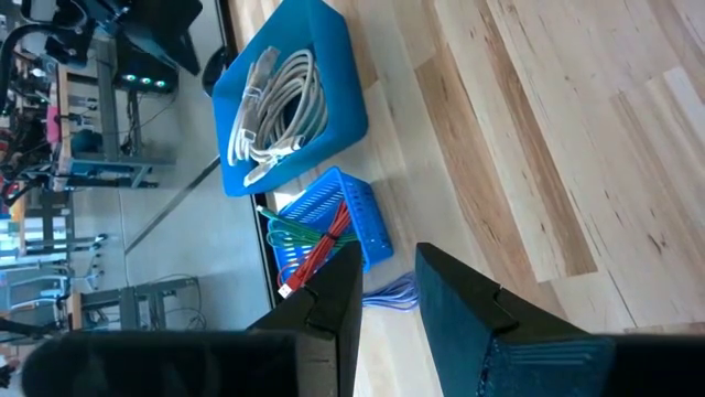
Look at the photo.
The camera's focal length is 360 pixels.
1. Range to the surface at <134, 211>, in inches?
I'd estimate 150.5 in.
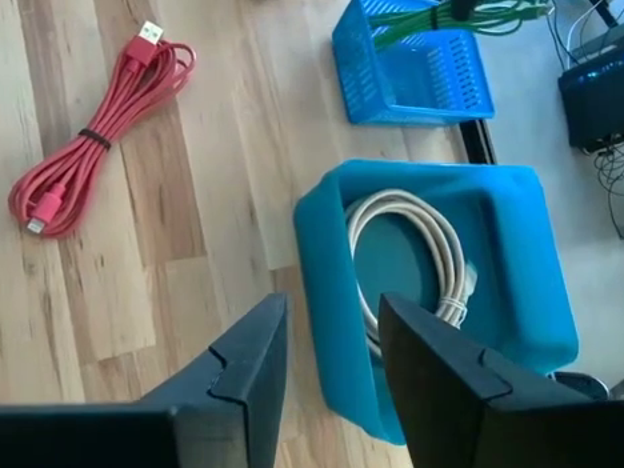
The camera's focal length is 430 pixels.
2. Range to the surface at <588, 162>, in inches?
I'd estimate 100.4 in.
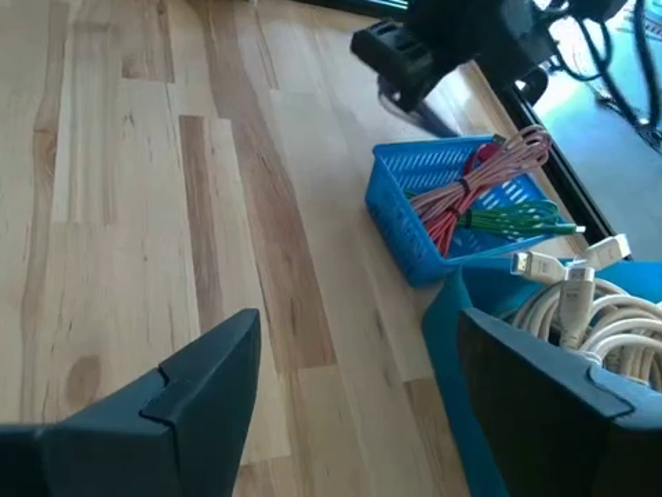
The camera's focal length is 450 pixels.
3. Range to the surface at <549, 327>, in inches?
I'd estimate 12.0 in.
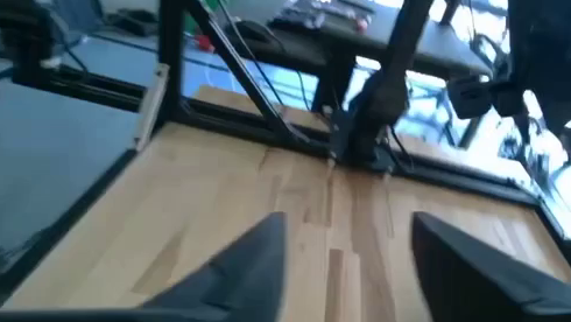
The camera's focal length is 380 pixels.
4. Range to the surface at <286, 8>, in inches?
I'd estimate 48.4 in.
